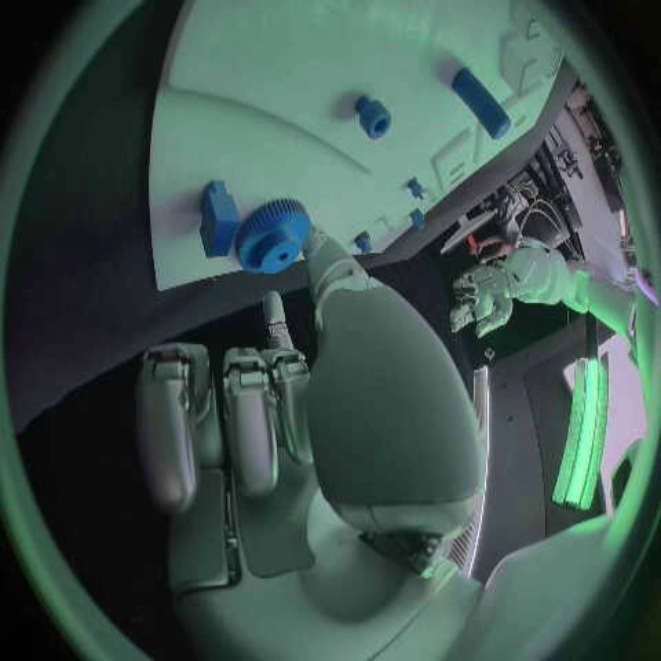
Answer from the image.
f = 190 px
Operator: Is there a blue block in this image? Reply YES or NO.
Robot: YES
